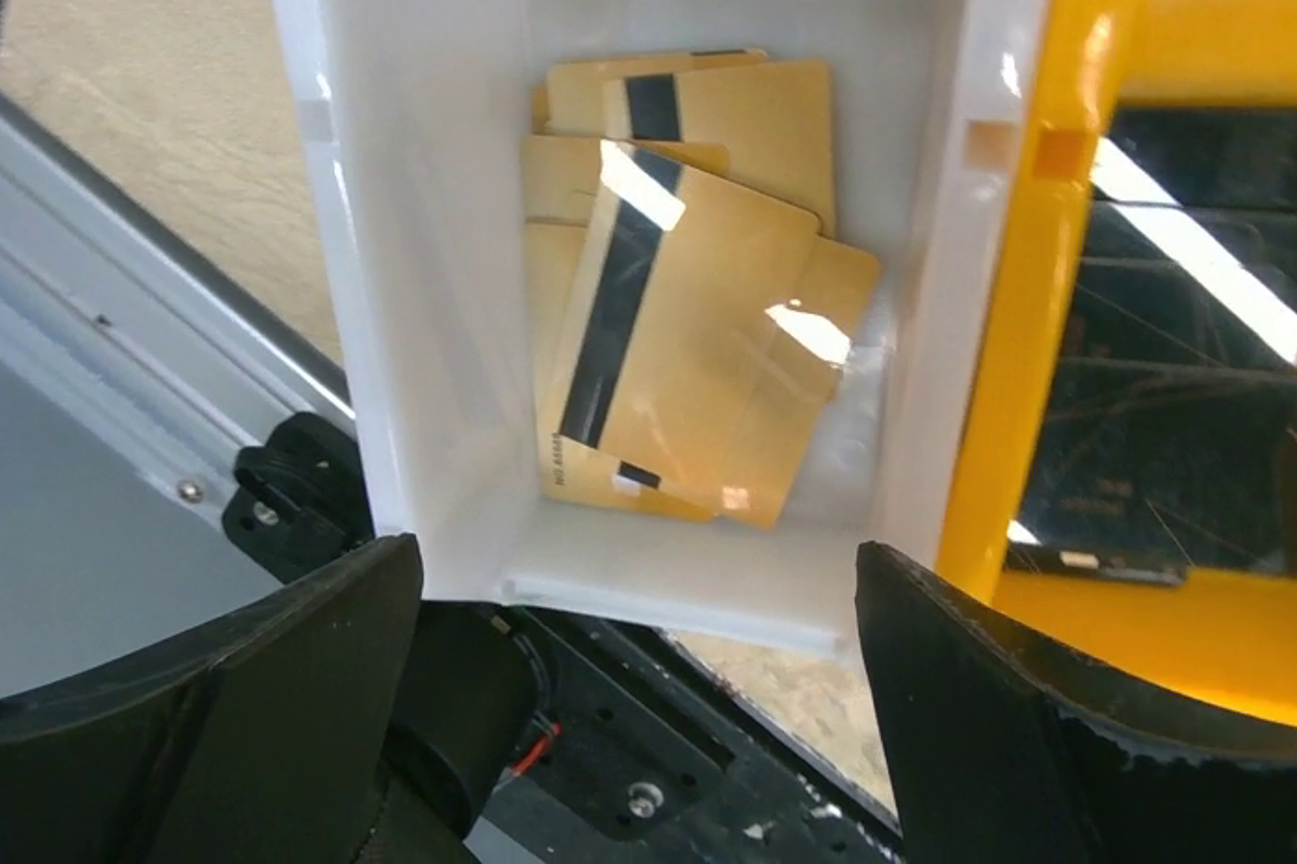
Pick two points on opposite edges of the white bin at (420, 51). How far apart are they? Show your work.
Physical size: about 12.6 cm
Edge pixels: (337, 314), (983, 314)
Size in the image = 983 - 337 = 646 px
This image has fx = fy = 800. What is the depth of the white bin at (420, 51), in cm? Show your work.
Depth = focal length * physical size / size in the image = 800 * 12.6 / 646 = 15.6 cm
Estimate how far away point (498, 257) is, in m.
0.202
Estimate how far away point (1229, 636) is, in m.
0.199
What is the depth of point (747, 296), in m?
0.205
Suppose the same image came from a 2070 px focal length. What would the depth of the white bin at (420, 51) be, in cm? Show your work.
Depth = focal length * physical size / size in the image = 2070 * 12.6 / 646 = 40.4 cm
